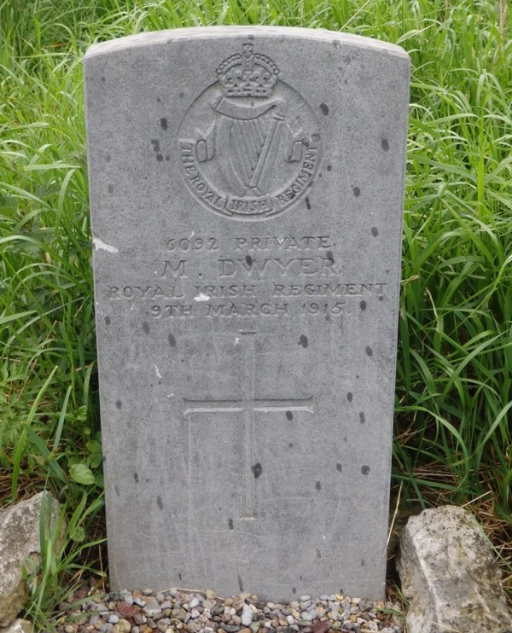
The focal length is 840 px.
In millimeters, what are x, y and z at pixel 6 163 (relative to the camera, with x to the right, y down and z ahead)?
(-925, -568, 3119)

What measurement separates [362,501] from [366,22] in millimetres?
2377

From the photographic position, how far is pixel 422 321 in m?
2.72

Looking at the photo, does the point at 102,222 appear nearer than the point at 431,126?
Yes

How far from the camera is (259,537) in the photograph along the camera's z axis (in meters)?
2.48

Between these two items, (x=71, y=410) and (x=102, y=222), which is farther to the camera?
(x=71, y=410)

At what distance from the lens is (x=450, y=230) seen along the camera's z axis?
2.75 metres

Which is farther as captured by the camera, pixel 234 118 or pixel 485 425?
pixel 485 425

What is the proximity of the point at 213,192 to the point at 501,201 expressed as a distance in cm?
110

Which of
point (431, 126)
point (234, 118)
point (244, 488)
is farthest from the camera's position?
point (431, 126)

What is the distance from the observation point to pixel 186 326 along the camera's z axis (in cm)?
227

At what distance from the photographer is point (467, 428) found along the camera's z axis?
2623 mm

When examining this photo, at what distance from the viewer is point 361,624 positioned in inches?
96.2

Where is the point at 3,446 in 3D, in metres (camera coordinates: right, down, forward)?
(-0.78, 0.40, 2.62)

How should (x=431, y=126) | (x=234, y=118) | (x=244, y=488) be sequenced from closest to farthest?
(x=234, y=118) < (x=244, y=488) < (x=431, y=126)

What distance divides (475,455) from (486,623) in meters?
0.56

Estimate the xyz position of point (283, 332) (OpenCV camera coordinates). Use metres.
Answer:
(0.08, 0.04, 2.28)

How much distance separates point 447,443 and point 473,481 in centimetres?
14

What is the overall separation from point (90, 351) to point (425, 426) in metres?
1.10

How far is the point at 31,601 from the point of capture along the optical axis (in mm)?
2264

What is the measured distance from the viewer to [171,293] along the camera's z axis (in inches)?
87.7

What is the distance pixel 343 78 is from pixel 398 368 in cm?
102

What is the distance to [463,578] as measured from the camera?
228 centimetres
